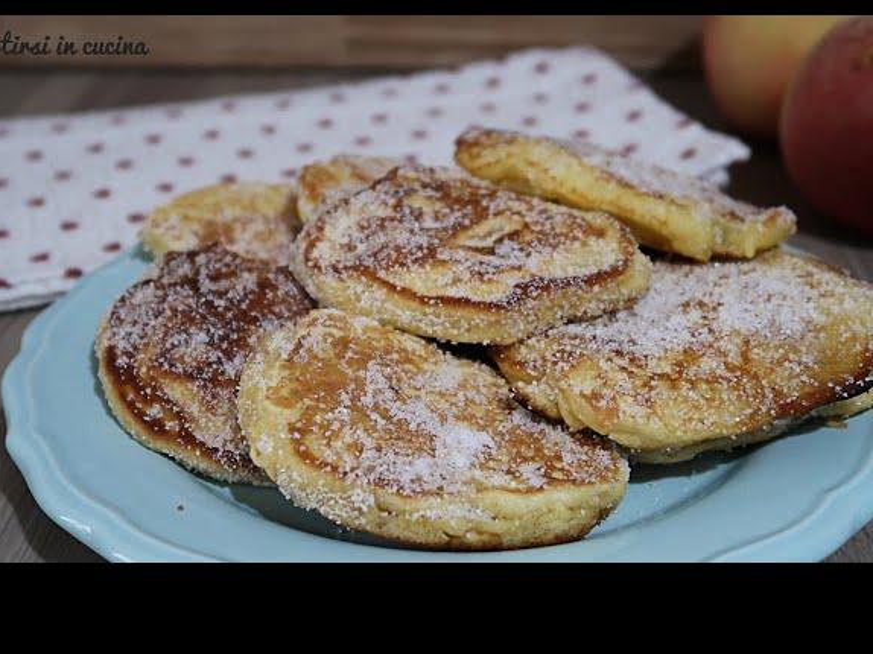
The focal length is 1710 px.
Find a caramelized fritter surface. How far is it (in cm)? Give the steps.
Location: (415, 441)
Edges: (242, 377), (610, 508)
Apparent size = sqrt((610 - 242)^2 + (508 - 377)^2) = 391 px
True size ≈ 9.0 cm
Depth = focal length * true size / apparent size = 1710 * 9.0 / 391 = 39.4 cm
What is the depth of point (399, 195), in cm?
45.1
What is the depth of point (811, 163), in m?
0.555
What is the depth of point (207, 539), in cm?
38.4
